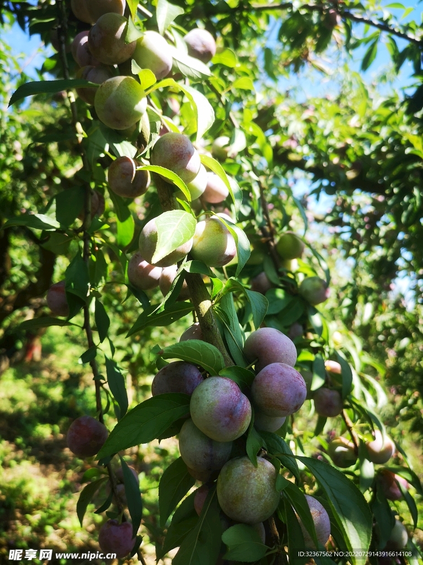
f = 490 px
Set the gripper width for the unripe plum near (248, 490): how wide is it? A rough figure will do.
Approx. 43 millimetres.
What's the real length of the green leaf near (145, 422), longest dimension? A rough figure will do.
Approx. 73 millimetres.
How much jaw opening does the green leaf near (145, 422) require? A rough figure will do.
Approx. 25 millimetres.
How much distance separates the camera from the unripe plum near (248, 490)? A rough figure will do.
Approx. 309 millimetres.
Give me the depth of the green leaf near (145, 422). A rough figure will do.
Approx. 329 millimetres.
